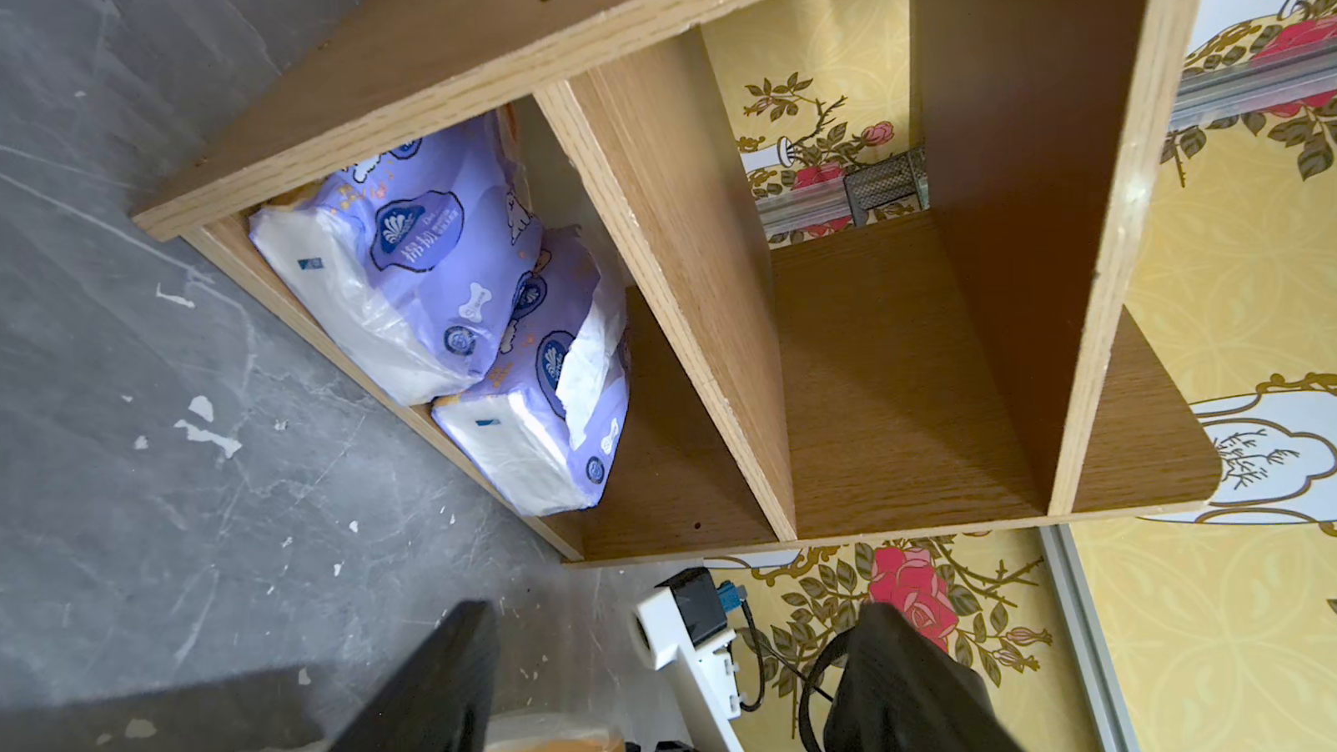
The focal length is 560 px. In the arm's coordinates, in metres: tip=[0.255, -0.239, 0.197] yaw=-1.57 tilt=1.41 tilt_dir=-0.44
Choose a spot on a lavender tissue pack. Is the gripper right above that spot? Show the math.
Lavender tissue pack: pixel (403, 246)
Where the gripper would land: (3, 681)
Offset right in the image ≈ 0.019 m
Offset up in the image ≈ 0.144 m
Image right, in the arm's axes = (cos(yaw), sin(yaw)) = (cos(-1.57), sin(-1.57)) = (0.001, -1.000)
Image up, in the arm's axes = (-sin(yaw), cos(yaw)) = (1.000, 0.001)
Move = offset right * image right + offset up * image up = 0.019 * (0.001, -1.000) + 0.144 * (1.000, 0.001) = (0.144, -0.019) m
Goal = tip + move = (0.255, -0.239) + (0.144, -0.019) = (0.399, -0.258) m
Length of the move = sqrt(0.144^2 + (-0.019)^2) = 0.145 m
Lined up (within 0.02 m)? 0.145 >= 0.02, so no
